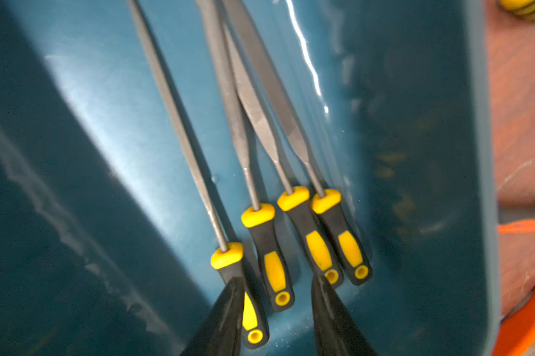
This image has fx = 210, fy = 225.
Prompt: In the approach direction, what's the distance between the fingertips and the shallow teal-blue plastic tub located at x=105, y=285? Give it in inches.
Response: 0.3 in.

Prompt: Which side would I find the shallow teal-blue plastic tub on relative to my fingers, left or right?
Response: Left.

